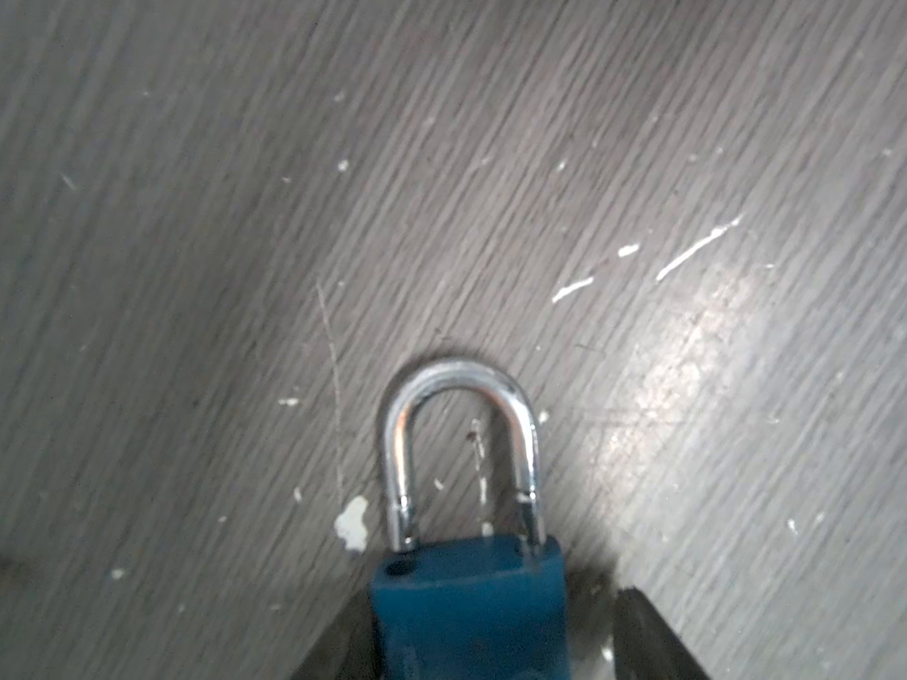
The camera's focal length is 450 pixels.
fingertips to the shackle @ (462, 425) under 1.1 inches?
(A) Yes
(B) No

B

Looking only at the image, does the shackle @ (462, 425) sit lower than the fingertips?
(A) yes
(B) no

B

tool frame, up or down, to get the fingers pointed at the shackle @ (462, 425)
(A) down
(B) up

B

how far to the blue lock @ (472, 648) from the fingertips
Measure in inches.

0.4 inches.

